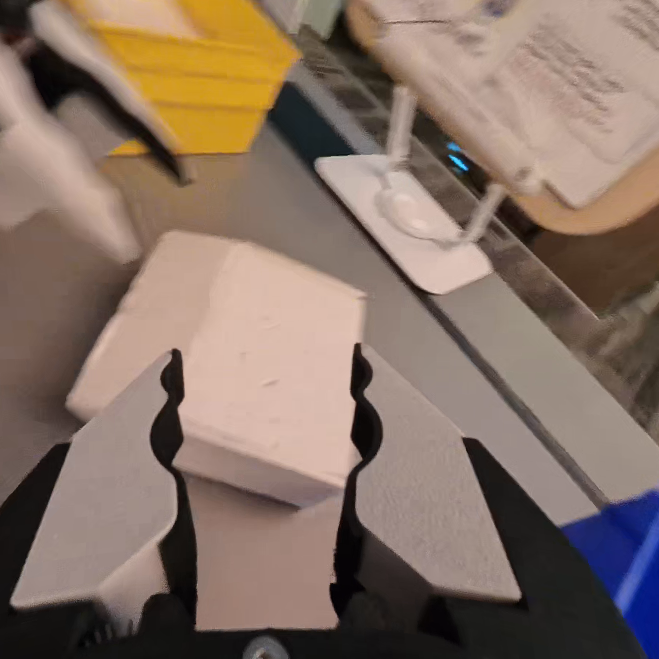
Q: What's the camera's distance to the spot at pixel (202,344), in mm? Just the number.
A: 220
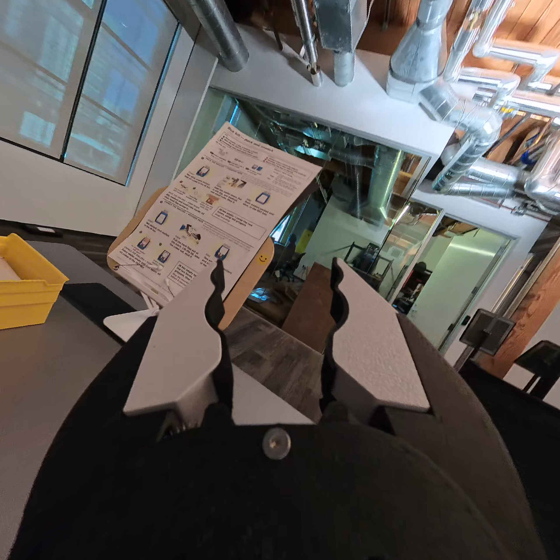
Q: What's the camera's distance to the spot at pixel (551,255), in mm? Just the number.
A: 2100
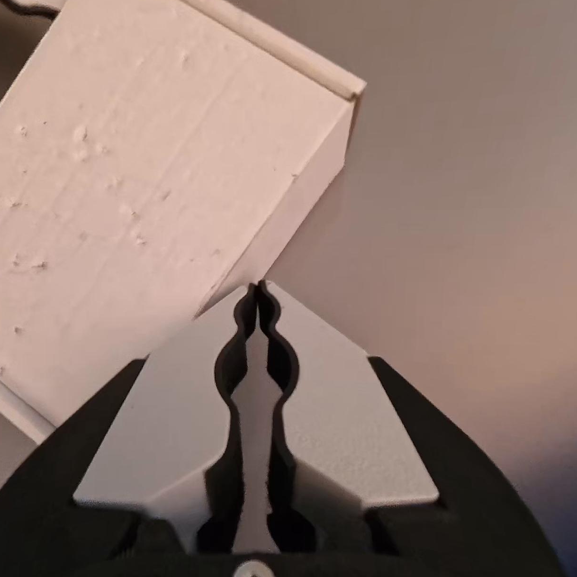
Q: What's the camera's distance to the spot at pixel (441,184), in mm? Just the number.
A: 181
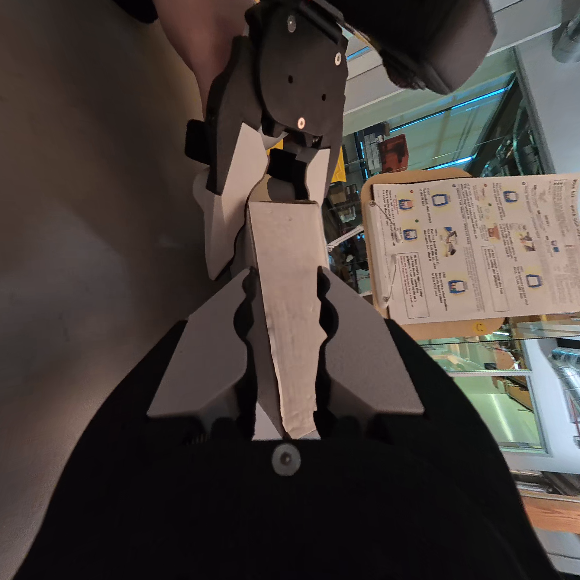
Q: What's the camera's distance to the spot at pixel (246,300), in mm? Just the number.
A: 105
